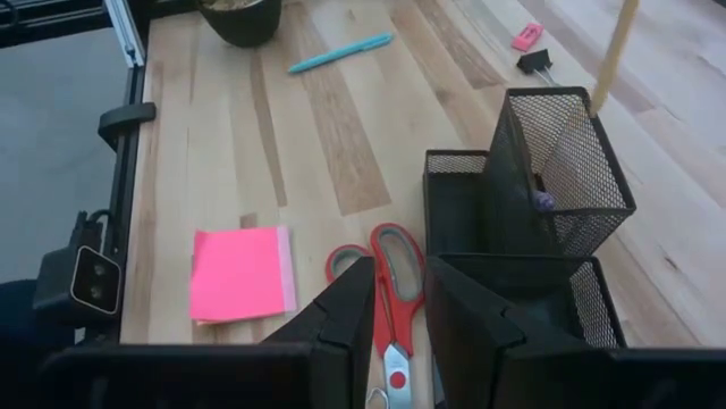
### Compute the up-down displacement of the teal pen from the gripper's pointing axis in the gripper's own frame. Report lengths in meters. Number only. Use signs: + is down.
-0.087

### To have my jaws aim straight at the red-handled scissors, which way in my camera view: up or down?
down

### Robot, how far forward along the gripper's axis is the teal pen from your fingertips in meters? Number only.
0.402

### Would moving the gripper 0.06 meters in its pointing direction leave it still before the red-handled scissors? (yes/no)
Yes

